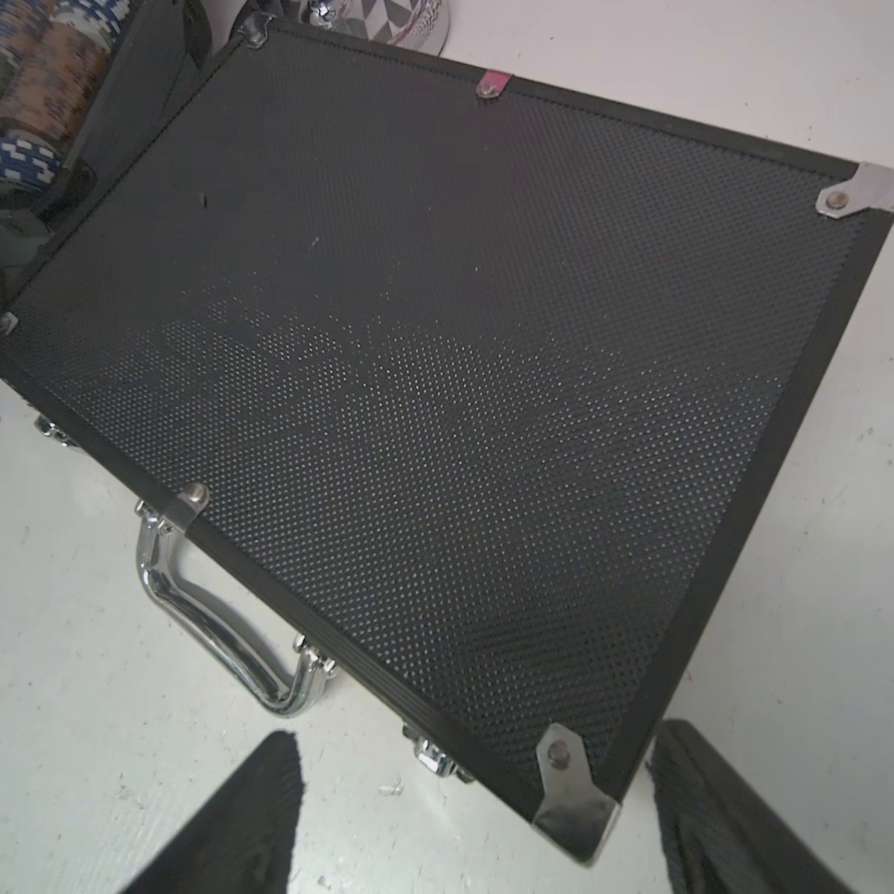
Along the direction of approach, how far does the metal corner cap @ (x=877, y=188) lie ahead of the tips in inches? Roughly is fine. Format: JSON
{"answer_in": 5}
The metal corner cap @ (x=877, y=188) sideways from the fingers: how far in inches? Roughly is fine. Format: JSON Count right as positive.
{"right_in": 5}
